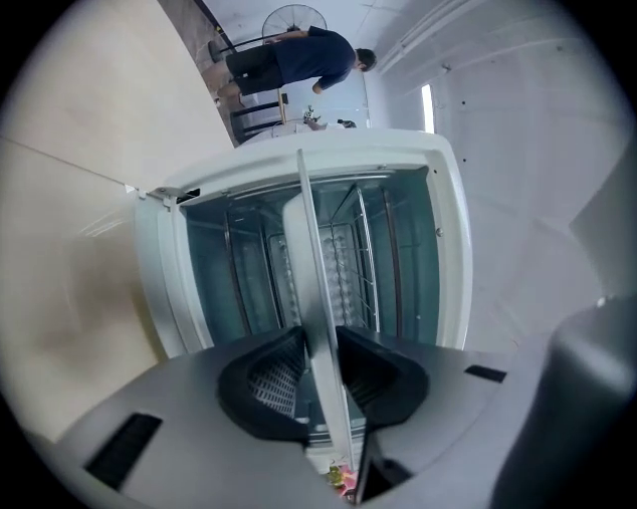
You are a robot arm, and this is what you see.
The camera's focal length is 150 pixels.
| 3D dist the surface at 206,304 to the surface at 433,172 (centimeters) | 23 |
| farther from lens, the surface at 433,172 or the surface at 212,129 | surface at 212,129 |
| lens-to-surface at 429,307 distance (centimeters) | 12 |
